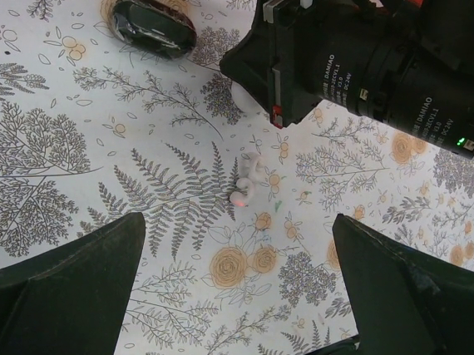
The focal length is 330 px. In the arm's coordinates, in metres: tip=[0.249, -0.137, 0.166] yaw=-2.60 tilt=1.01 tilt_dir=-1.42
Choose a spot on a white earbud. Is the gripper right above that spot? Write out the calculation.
White earbud: at (240, 199)
Spot straight below the gripper: (150, 207)
Gap right in the image ≈ 0.079 m
Gap up in the image ≈ 0.006 m
Image right, in the arm's axes = (cos(yaw), sin(yaw)) = (cos(-2.60), sin(-2.60)) = (-0.857, -0.516)
Image up, in the arm's axes = (-sin(yaw), cos(yaw)) = (0.516, -0.857)
Move = gap right × image right + gap up × image up = 0.079 × (-0.857, -0.516) + 0.006 × (0.516, -0.857) = (-0.065, -0.046) m
Target = tip + move = (0.249, -0.137) + (-0.065, -0.046) = (0.184, -0.183) m
Length of the move = √((-0.065)² + (-0.046)²) = 0.080 m
Lined up (within 0.02 m)? 0.080 ≥ 0.02, so no
